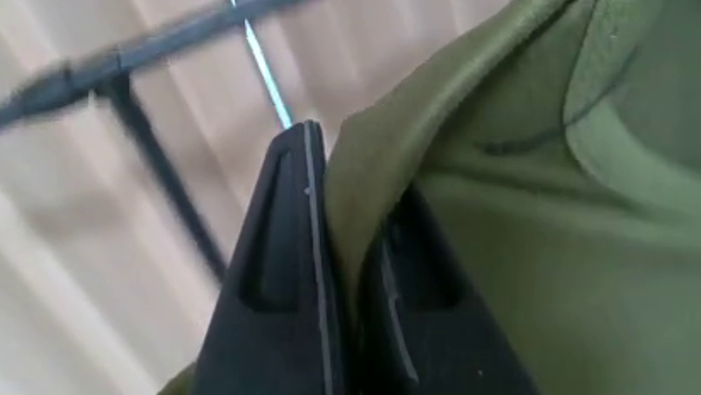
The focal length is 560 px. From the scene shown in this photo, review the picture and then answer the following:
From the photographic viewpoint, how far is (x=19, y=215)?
0.69 metres

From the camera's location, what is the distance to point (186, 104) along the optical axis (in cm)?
72.5

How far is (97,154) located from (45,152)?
6.7 cm

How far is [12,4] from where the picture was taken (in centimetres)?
57.0

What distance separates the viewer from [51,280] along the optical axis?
76.8 cm

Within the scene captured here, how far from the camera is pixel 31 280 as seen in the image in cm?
78.8

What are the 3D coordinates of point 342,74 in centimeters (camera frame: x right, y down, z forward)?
(-1.2, -16.2, 71.5)

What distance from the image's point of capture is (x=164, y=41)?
380mm

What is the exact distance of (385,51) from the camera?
714 millimetres

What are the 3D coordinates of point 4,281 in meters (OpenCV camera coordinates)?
(-0.530, 0.130, 0.796)

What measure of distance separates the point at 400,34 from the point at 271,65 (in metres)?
0.17

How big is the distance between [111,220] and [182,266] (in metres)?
0.14

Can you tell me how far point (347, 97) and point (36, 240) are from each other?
0.47 m

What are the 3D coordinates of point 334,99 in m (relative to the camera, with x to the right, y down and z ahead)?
(-0.024, -0.132, 0.730)

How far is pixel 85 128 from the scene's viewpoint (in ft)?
2.27

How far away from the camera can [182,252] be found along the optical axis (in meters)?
0.86

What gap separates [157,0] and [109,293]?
0.45 m

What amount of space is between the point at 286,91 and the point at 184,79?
0.448 feet
